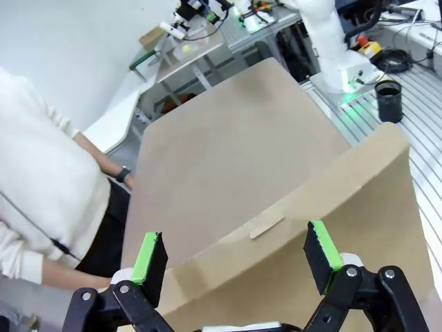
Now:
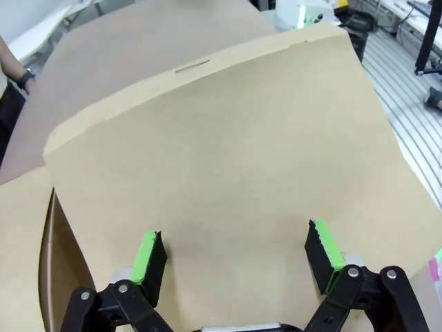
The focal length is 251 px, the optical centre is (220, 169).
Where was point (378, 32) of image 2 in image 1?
[413, 68]
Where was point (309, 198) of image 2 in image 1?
hidden
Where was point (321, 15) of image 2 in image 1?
[361, 71]
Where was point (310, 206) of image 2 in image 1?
hidden
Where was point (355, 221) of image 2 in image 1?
hidden
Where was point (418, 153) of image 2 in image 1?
out of view
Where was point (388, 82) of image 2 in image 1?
[427, 125]
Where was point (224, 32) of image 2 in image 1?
[282, 124]
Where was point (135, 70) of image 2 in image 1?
[221, 169]
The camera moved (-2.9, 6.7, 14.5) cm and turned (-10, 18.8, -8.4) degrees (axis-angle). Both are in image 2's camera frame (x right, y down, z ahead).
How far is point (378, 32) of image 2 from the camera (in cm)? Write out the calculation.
Same point in image 1: (413, 68)
Lens distortion: too large to triangulate
Depth by eye ≈ 64.8 cm
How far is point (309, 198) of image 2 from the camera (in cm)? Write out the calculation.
Same point in image 1: hidden, so can't triangulate
Depth by eye ≈ 13.5 cm
